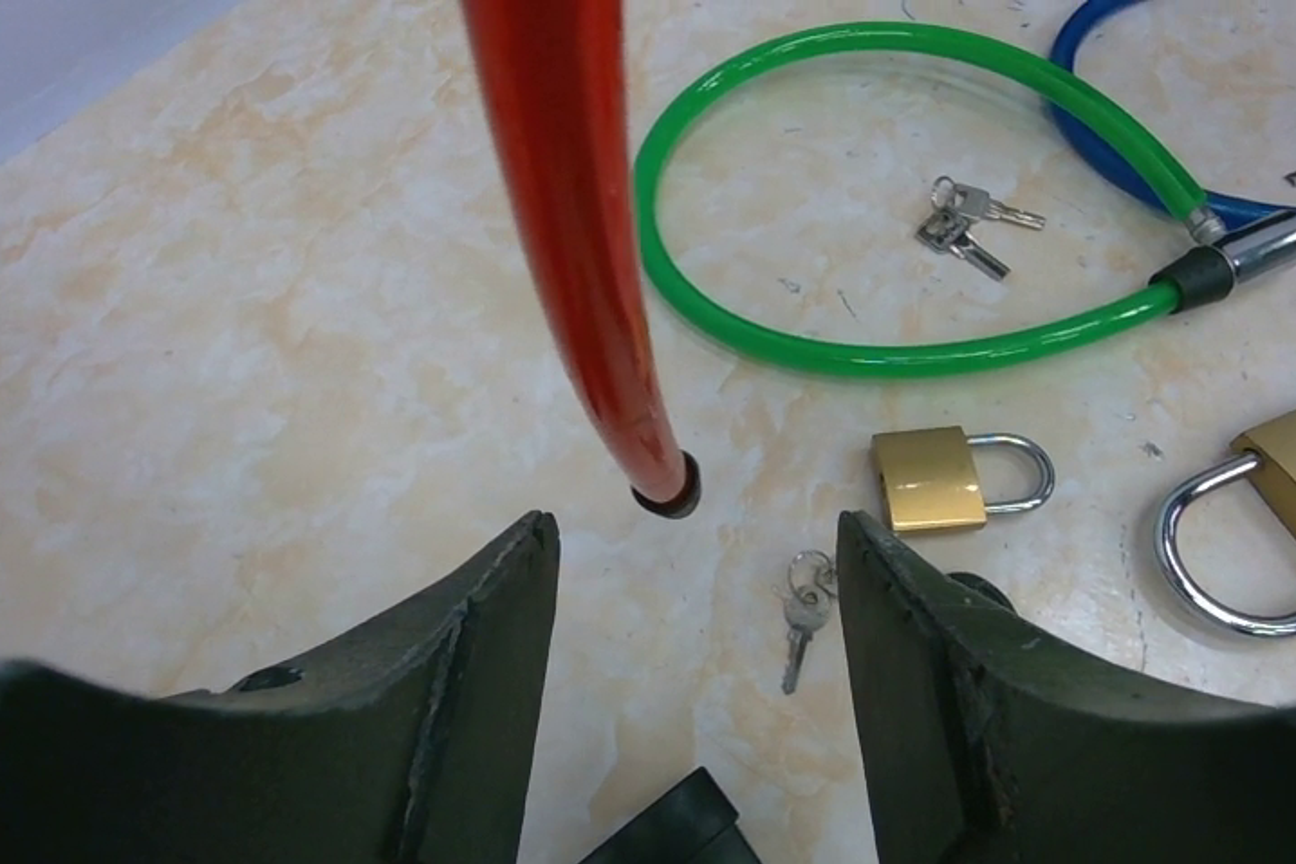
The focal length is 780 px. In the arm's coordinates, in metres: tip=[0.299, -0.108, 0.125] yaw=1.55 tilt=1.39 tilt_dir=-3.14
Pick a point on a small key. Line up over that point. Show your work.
Small key: at (809, 603)
Going straight down, the gripper lands at: (753, 671)
Offset right in the image: about 0.020 m
Offset up in the image: about 0.021 m
Image right, in the arm's axes = (cos(yaw), sin(yaw)) = (cos(1.55), sin(1.55)) = (0.021, 1.000)
Image up, in the arm's axes = (-sin(yaw), cos(yaw)) = (-1.000, 0.021)
Move = offset right * image right + offset up * image up = 0.020 * (0.021, 1.000) + 0.021 * (-1.000, 0.021) = (-0.021, 0.020) m
New position = tip + move = (0.299, -0.108) + (-0.021, 0.020) = (0.278, -0.088) m
Length of the move = sqrt((-0.021)^2 + 0.020^2) = 0.029 m
Lined up already (within 0.02 m)? 0.029 >= 0.02, so no
